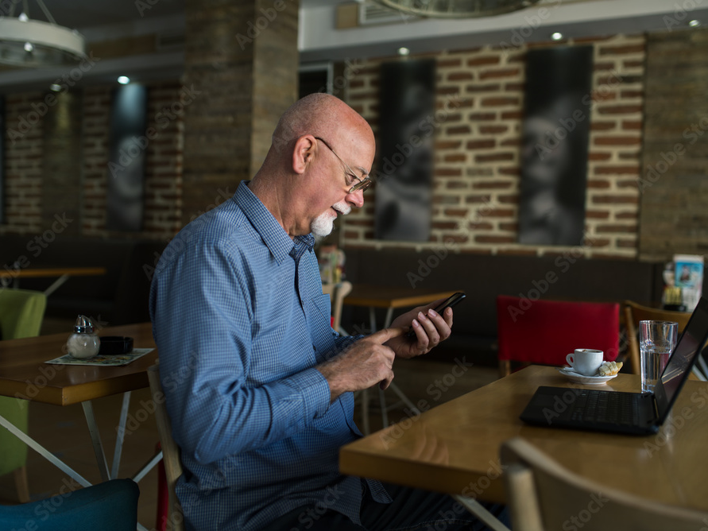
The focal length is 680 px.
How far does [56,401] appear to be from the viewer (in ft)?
4.61

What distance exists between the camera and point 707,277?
4.13 meters

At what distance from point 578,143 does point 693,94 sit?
0.75 m

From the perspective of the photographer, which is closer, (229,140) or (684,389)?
(684,389)

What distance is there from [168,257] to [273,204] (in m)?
0.28

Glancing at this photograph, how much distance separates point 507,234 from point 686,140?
1301 mm

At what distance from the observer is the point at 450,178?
201 inches

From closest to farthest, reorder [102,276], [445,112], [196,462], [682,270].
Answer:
[196,462] < [682,270] < [445,112] < [102,276]

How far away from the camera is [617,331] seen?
8.42 feet

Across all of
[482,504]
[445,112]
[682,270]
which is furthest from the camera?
[445,112]

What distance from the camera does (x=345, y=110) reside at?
147 centimetres

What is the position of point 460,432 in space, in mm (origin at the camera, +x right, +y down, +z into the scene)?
(168, 263, 1076)

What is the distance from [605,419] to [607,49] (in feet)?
13.3

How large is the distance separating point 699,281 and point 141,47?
491 cm

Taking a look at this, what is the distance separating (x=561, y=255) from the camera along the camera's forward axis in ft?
15.4

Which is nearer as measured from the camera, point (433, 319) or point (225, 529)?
point (225, 529)

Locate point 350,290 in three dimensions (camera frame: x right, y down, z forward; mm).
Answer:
(-21, 134, 3663)

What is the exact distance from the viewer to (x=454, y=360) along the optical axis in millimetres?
4238

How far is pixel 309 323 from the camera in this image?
1.61 m

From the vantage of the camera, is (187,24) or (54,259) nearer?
(187,24)

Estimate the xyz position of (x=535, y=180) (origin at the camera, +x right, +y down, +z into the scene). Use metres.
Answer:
(1.27, -0.60, 4.76)

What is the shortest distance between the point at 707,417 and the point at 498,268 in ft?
11.5

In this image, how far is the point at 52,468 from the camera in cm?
311
